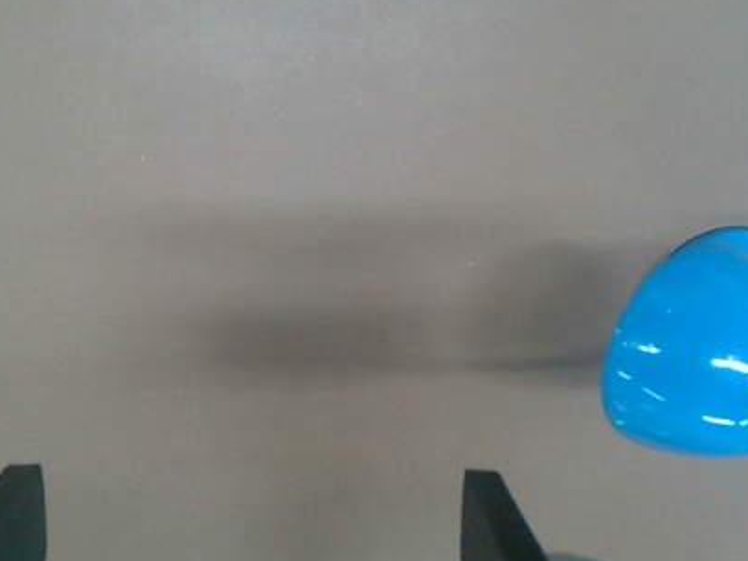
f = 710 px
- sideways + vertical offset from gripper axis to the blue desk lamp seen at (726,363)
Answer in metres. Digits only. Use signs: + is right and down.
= (0.206, 0.022)
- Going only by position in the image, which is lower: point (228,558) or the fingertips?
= point (228,558)
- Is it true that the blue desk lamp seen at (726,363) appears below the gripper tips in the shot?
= no
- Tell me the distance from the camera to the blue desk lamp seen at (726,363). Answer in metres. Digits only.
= 0.326
